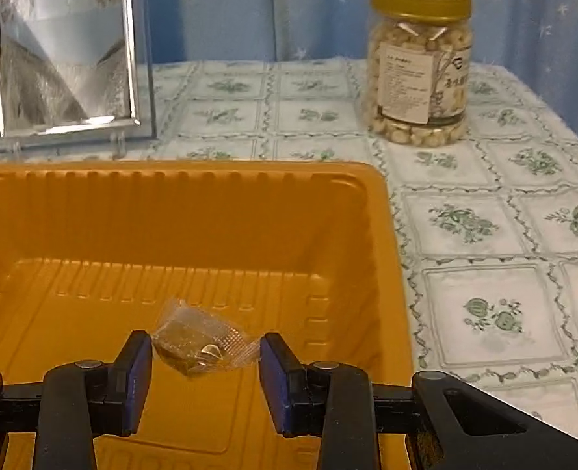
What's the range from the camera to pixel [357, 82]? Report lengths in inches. About 21.9 in
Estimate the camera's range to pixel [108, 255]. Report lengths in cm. About 30.6 cm
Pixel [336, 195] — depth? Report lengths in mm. About 278 mm
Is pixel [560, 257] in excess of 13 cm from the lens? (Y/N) Y
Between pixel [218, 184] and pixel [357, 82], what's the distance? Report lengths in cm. About 34.0 cm
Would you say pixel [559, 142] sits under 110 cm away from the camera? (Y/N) Y
